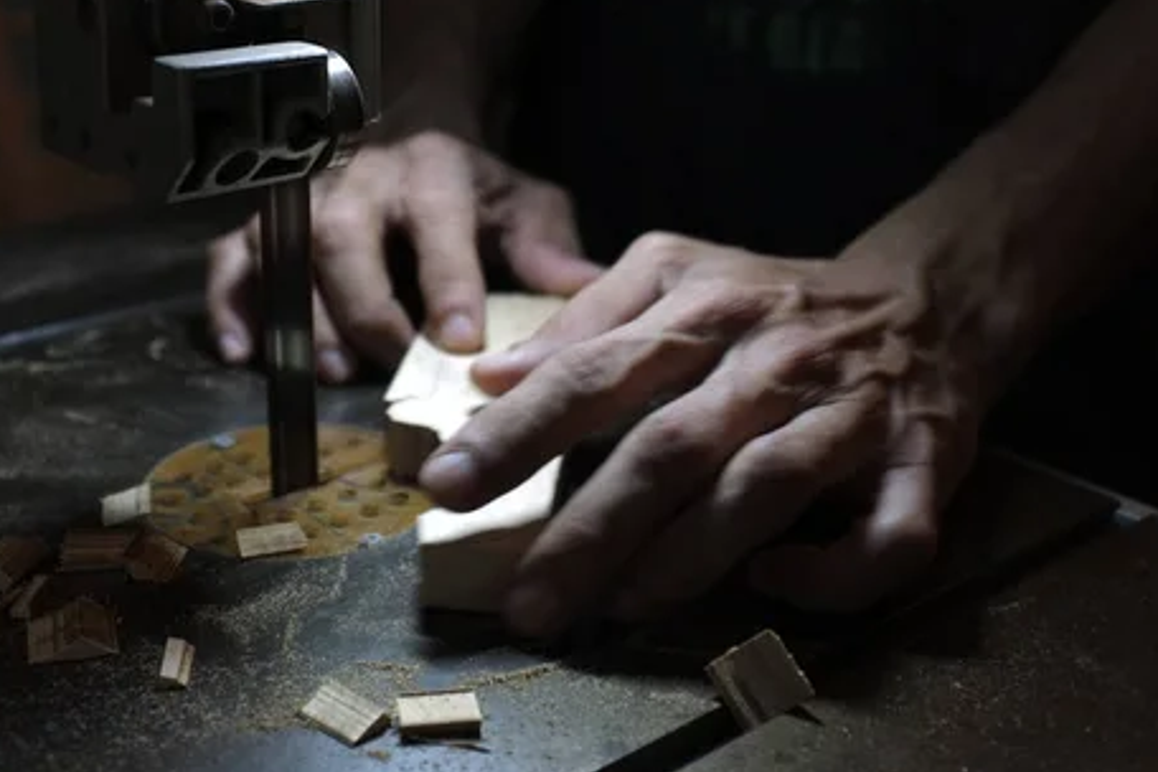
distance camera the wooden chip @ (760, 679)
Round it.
58 centimeters
